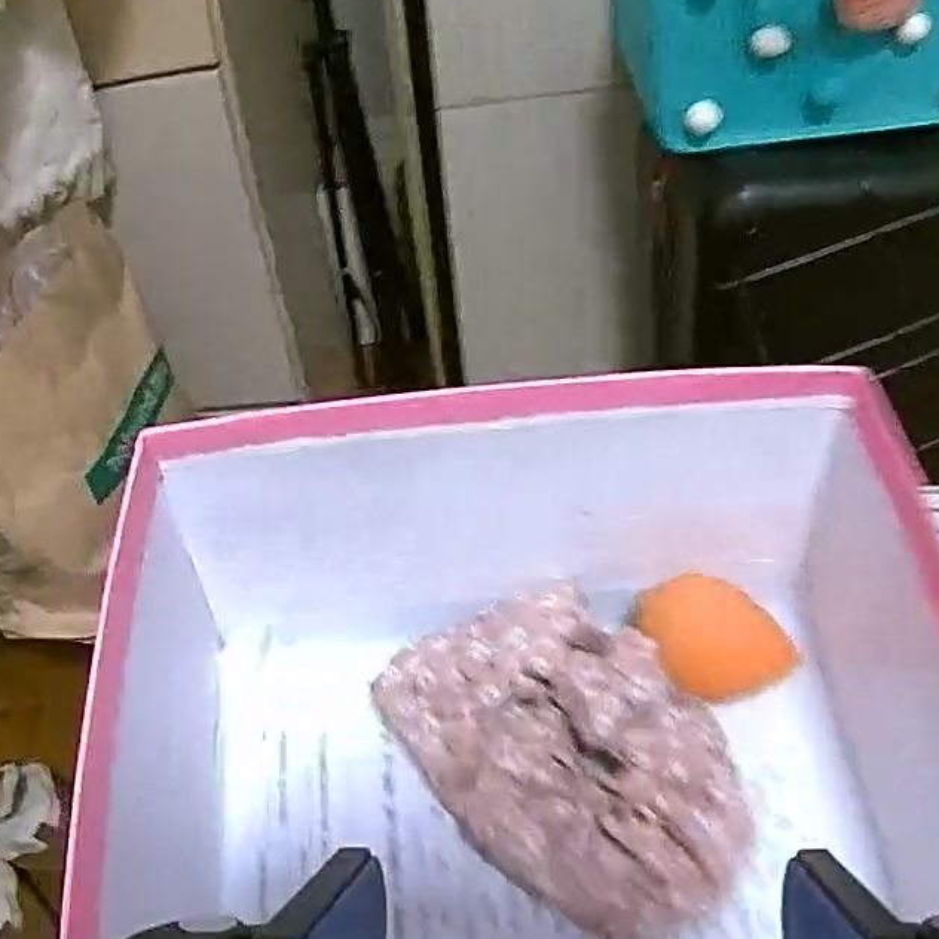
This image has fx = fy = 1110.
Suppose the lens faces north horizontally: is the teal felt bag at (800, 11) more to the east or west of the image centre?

East.

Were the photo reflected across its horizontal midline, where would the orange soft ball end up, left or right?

Right.

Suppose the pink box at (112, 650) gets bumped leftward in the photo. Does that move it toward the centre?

No.

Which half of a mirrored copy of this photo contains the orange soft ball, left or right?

Left.

